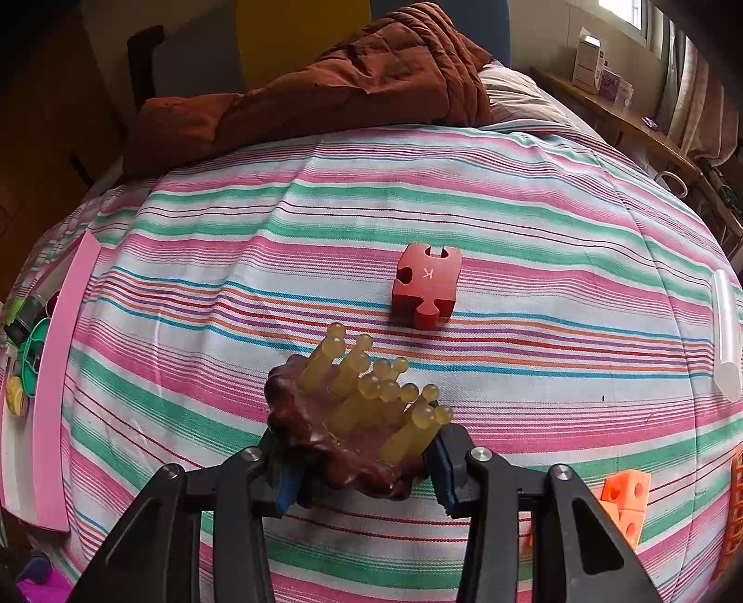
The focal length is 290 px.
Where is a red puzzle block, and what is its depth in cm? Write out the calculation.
Pixel: (425, 285)
Opposite edges: (394, 281), (456, 292)
Apparent size = sqrt((456 - 394)**2 + (292 - 281)**2) = 63 px
Real size ~ 3.1 cm
Depth = focal length * real size / apparent size = 290 * 3.1 / 63 = 14.3 cm
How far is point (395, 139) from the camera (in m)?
0.24
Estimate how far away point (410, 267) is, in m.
0.14
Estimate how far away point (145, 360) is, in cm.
13.9
